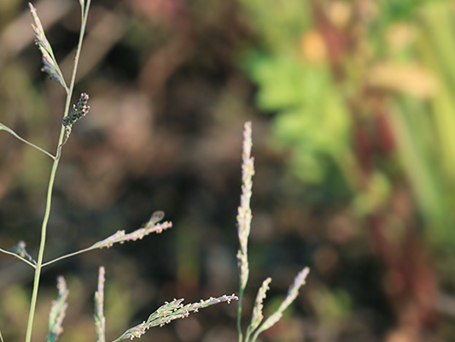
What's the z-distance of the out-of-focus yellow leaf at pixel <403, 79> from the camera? Roughly 47.3 cm
